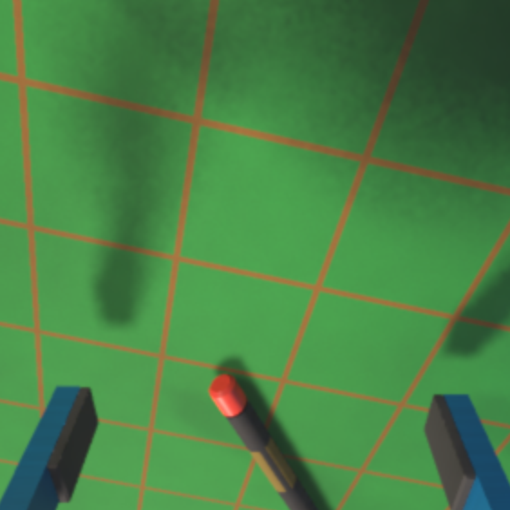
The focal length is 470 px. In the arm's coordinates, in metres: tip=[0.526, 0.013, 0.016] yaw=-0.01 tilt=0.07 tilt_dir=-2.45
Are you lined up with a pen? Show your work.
Pen: pixel (270, 458)
Where the gripper would land: (263, 360)
Gap right in the image ~ 0.002 m
Gap up in the image ~ -0.032 m
Image right, in the arm's axes = (cos(yaw), sin(yaw)) = (cos(-0.01), sin(-0.01)) = (1.000, -0.010)
Image up, in the arm's axes = (-sin(yaw), cos(yaw)) = (0.010, 1.000)
Move = gap right * image right + gap up * image up = 0.002 * (1.000, -0.010) + (-0.032) * (0.010, 1.000) = (0.002, -0.032) m
Target = tip + move = (0.526, 0.013) + (0.002, -0.032) = (0.528, -0.019) m
Distance to move = sqrt(0.002**2 + (-0.032)**2) = 0.032 m
Lined up (within 0.02 m)? 0.032 >= 0.02, so no
